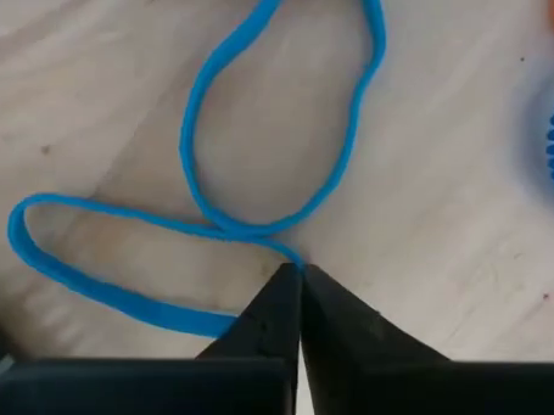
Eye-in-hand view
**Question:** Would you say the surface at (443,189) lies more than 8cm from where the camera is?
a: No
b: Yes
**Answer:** b

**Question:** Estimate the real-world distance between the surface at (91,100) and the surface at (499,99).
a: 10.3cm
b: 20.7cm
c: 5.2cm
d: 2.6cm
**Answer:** a

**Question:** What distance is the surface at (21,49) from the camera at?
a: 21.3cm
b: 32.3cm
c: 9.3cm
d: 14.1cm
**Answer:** c

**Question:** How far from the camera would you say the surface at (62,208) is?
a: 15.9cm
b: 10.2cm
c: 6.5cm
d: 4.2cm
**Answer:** b

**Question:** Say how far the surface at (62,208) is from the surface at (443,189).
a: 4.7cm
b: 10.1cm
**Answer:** b

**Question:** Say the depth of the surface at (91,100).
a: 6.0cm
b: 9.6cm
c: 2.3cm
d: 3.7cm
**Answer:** b

